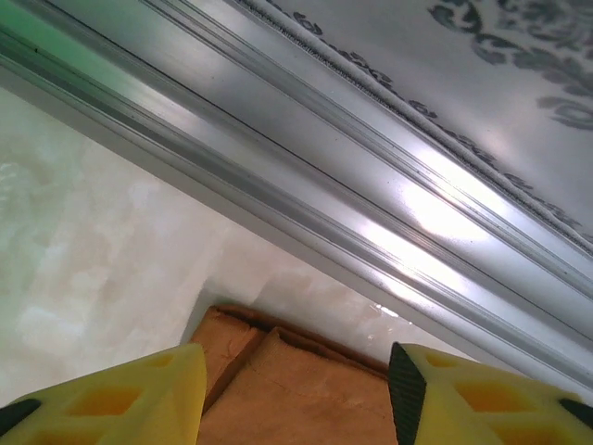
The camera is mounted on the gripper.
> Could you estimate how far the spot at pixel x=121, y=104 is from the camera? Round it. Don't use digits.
Twelve centimetres
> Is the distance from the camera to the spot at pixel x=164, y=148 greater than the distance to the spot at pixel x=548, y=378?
No
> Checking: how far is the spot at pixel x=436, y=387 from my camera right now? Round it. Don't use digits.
Seven centimetres
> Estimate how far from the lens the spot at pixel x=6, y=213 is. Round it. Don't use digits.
Thirteen centimetres
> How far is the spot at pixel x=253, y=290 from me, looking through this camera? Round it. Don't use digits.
Fifteen centimetres
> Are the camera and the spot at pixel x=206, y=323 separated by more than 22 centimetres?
No
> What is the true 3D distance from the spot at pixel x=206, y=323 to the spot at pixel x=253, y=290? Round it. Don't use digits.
Two centimetres
